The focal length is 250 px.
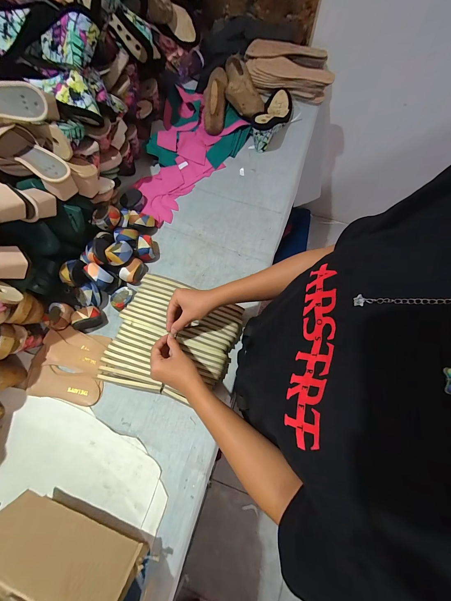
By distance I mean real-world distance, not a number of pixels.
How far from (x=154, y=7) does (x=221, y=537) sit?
1825mm

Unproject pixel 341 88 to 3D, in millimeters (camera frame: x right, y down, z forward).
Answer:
(375, -689, 805)

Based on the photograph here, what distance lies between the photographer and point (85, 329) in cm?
59.3

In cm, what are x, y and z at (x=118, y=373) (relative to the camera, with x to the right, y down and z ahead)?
(-21.0, 14.2, 48.5)

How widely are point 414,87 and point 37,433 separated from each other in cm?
146.8

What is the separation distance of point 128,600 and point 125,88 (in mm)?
953

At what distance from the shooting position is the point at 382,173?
3.877 ft

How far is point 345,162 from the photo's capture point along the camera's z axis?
3.732 ft

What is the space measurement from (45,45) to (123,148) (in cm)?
20.5

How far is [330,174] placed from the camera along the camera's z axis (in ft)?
3.928

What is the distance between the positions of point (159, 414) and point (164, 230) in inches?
17.90

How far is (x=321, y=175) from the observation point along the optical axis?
119.3 cm

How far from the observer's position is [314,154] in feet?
3.535

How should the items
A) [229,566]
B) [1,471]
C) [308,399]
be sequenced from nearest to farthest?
1. [308,399]
2. [1,471]
3. [229,566]

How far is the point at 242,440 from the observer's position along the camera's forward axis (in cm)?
35.0

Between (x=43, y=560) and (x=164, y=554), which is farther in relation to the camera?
(x=164, y=554)

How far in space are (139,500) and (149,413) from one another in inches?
6.07

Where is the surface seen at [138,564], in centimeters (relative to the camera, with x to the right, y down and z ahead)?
(-13.7, 41.5, 39.0)

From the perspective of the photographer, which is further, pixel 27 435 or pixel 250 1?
pixel 250 1

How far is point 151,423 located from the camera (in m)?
0.526

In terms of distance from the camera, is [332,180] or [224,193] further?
[332,180]

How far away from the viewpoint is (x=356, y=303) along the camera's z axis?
199mm

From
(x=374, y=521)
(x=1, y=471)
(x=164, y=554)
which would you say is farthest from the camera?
(x=1, y=471)
